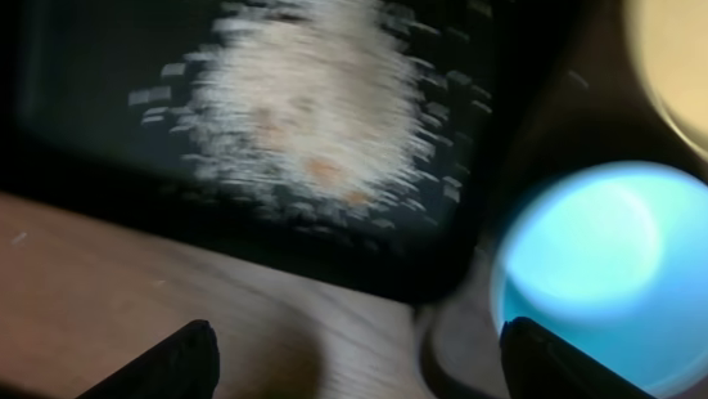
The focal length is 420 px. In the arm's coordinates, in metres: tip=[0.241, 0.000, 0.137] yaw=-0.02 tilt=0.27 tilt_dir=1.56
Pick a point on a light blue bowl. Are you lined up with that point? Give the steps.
Light blue bowl: at (623, 264)
Going straight down, the gripper lands at: (355, 205)
Offset right in the picture ≈ 0.157 m
Offset up in the picture ≈ -0.033 m
Picture right, in the arm's axes = (cos(yaw), sin(yaw)) = (cos(-0.02), sin(-0.02)) = (1.000, -0.020)
Picture up, in the arm's axes = (-sin(yaw), cos(yaw)) = (0.020, 1.000)
Move = offset right × picture right + offset up × picture up = 0.157 × (1.000, -0.020) + (-0.033) × (0.020, 1.000) = (0.156, -0.036) m
Target = tip + move = (0.241, 0.000) + (0.156, -0.036) = (0.397, -0.036) m
Distance to move = √(0.156² + (-0.036)²) = 0.160 m
Lined up (within 0.02 m)? 0.160 ≥ 0.02, so no
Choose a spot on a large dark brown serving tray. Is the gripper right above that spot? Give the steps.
Large dark brown serving tray: at (66, 31)
Going straight down, the gripper lands at: (355, 205)
Offset right in the picture ≈ -0.157 m
Offset up in the picture ≈ 0.093 m
Picture right, in the arm's axes = (cos(yaw), sin(yaw)) = (cos(-0.02), sin(-0.02)) = (1.000, -0.020)
Picture up, in the arm's axes = (-sin(yaw), cos(yaw)) = (0.020, 1.000)
Move = offset right × picture right + offset up × picture up = -0.157 × (1.000, -0.020) + 0.093 × (0.020, 1.000) = (-0.155, 0.096) m
Target = tip + move = (0.241, 0.000) + (-0.155, 0.096) = (0.086, 0.096) m
Distance to move = √((-0.155)² + 0.096²) = 0.182 m
Lined up (within 0.02 m)? 0.182 ≥ 0.02, so no
